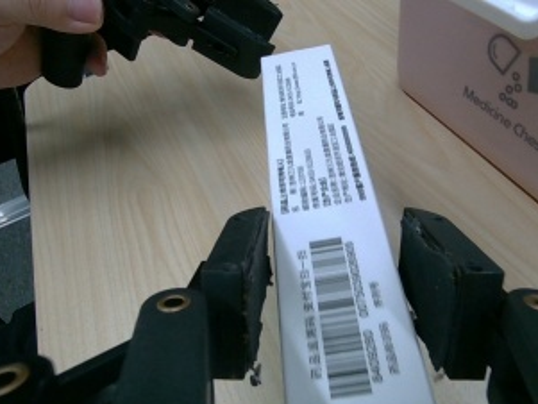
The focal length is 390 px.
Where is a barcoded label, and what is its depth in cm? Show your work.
Location: (347, 378)
Opposite edges: (327, 240), (351, 394)
Size in pixels = √((351 − 327)² + (394 − 240)²) = 156 px
Physical size ≈ 3.1 cm
Distance = focal length × physical size ÷ size in pixels = 390 × 3.1 ÷ 156 = 7.8 cm
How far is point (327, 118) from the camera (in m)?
0.106
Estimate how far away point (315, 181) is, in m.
0.092
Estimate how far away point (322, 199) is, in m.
0.088
